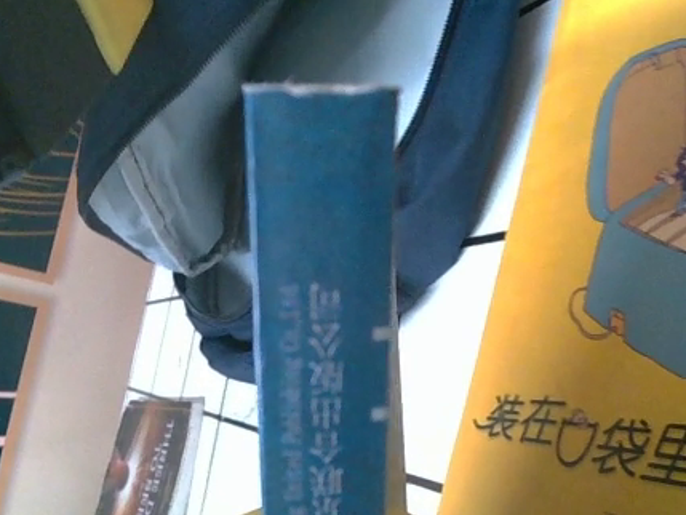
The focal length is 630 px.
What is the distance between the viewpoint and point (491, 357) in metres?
0.22

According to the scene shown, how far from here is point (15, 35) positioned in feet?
0.59

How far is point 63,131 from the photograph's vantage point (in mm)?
198

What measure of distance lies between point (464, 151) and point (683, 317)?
11.6cm

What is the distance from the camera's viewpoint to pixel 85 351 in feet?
2.45

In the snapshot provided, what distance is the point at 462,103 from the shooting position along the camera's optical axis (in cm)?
25.7

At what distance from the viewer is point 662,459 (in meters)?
0.16

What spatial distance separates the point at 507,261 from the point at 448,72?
3.15 inches

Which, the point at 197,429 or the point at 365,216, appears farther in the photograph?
the point at 197,429

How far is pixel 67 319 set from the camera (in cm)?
74.6

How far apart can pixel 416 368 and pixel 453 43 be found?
0.13 metres

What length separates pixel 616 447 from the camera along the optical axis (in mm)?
169

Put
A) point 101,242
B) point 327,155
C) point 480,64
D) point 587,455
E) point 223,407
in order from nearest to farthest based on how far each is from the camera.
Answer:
point 327,155 → point 587,455 → point 480,64 → point 223,407 → point 101,242

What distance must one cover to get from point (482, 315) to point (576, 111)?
0.264ft

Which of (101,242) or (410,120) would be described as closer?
(410,120)

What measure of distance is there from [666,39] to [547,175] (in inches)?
2.02

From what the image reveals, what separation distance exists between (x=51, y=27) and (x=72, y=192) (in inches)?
25.24

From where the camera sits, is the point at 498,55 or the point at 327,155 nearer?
the point at 327,155

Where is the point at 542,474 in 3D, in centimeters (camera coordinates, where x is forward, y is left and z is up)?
(18.7, -6.0, -6.5)

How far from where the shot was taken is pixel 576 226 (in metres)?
0.21

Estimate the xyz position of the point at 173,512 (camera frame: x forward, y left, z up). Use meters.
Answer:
(0.448, 0.125, -0.189)

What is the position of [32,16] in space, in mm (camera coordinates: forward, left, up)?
(181, 89, 69)

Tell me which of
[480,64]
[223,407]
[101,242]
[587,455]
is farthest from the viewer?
[101,242]
